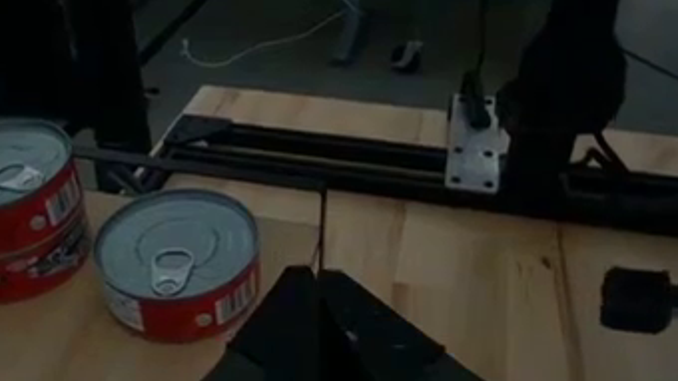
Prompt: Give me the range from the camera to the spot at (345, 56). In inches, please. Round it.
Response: 110 in.

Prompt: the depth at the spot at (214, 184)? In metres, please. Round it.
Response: 0.66 m.

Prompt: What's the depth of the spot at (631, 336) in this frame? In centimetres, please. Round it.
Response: 52 cm.

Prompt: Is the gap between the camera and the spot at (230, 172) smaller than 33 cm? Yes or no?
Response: No.

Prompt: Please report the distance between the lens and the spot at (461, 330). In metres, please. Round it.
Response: 0.52 m.

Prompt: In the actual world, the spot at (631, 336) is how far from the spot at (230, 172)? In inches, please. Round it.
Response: 15 in.

